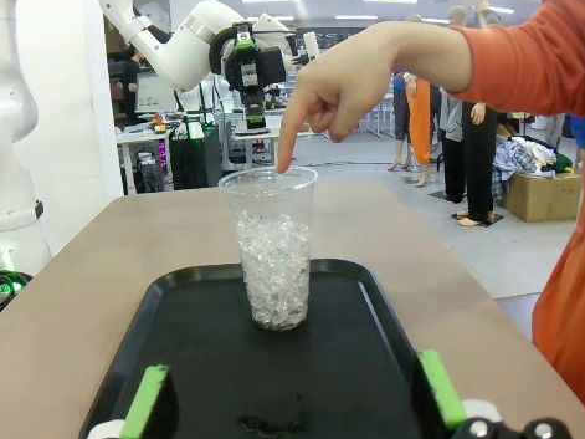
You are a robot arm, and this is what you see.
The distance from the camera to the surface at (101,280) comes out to 55 cm.
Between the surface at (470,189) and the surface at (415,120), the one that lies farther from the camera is the surface at (415,120).
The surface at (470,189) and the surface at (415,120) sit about 115 cm from each other.
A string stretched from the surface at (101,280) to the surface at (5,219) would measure 35 cm.
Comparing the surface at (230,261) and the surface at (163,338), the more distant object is the surface at (230,261).
